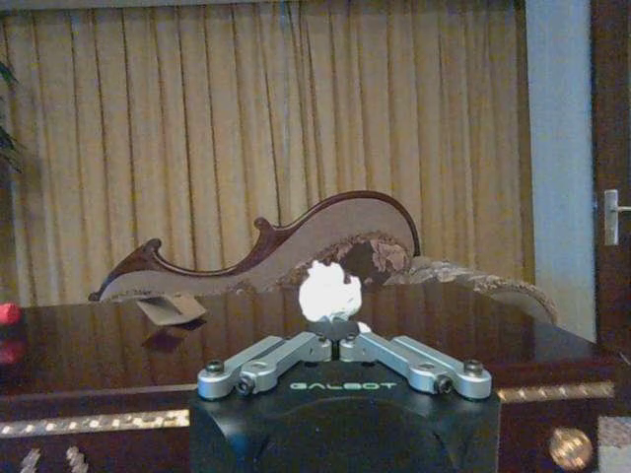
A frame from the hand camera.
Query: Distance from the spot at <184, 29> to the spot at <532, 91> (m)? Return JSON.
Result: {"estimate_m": 2.10}
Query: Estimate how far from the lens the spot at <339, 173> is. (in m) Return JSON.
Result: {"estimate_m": 2.52}
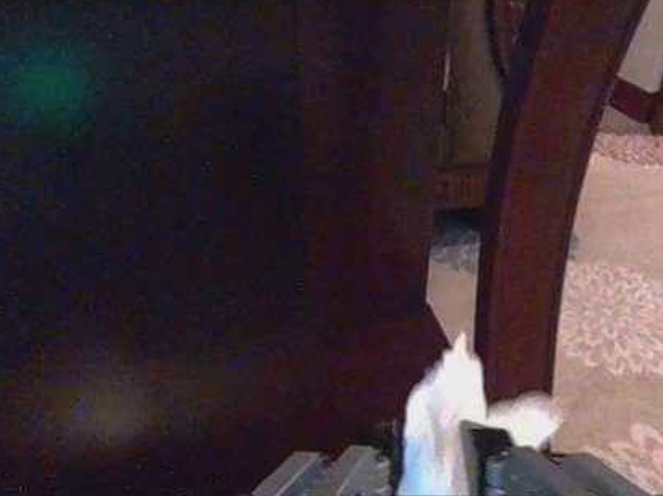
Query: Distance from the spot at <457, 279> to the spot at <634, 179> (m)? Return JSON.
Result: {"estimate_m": 0.72}
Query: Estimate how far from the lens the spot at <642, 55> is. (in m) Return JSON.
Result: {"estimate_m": 1.88}
